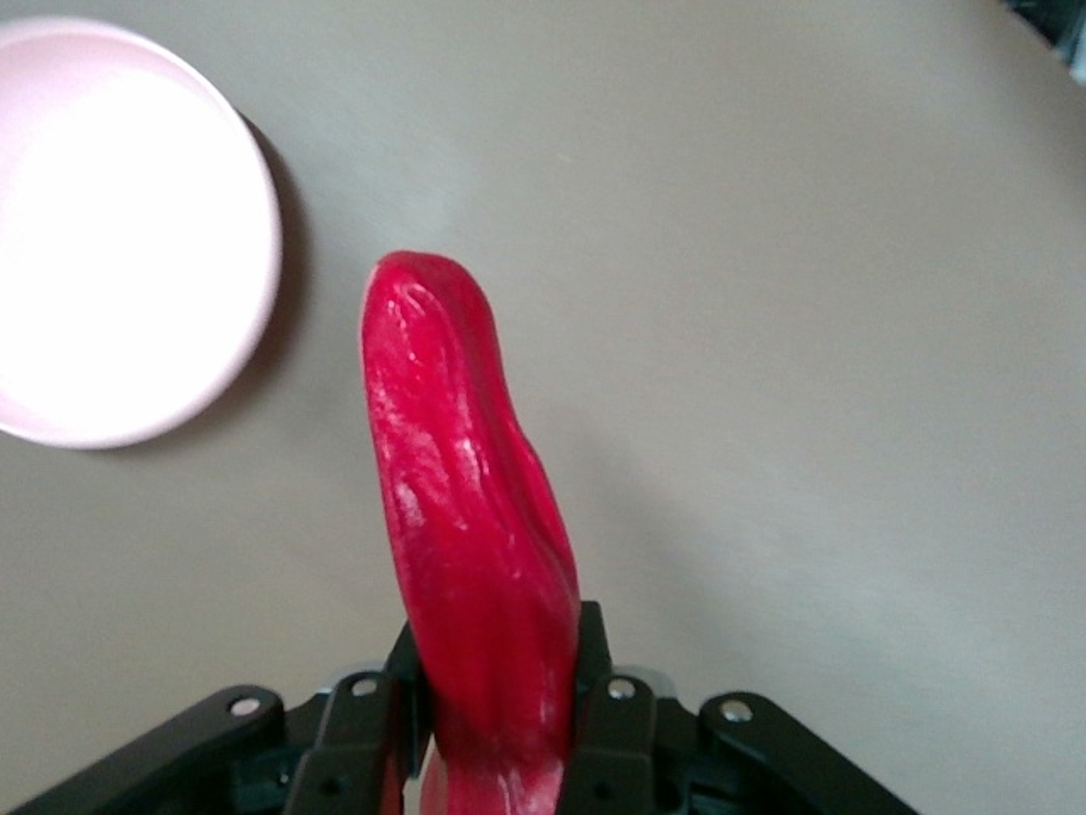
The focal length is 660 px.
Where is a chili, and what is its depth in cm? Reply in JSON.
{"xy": [467, 510], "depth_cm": 11.9}
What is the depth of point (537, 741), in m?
0.124
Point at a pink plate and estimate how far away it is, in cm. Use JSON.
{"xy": [119, 238], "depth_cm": 32.8}
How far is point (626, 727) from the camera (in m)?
0.105
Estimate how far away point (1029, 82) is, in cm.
32.2
